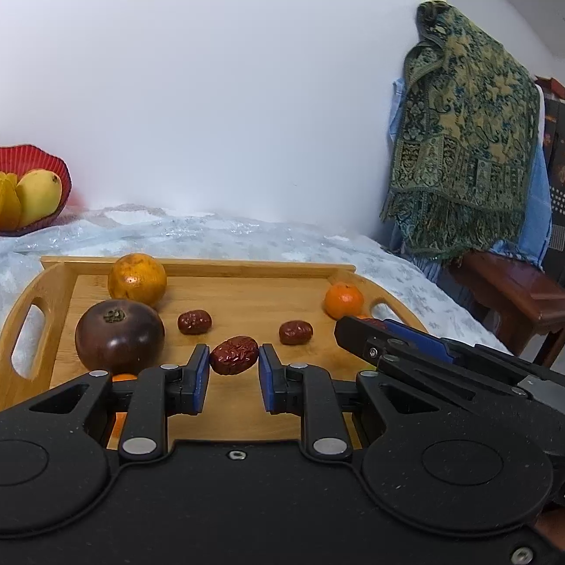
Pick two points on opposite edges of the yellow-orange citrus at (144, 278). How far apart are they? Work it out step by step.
Actual size: about 5.3 cm
Edge pixels: (110, 271), (167, 284)
Apparent size = sqrt((167 - 110)^2 + (284 - 271)^2) = 58 px
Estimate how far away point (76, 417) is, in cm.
6.6
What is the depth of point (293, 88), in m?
0.60
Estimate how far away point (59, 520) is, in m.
0.04
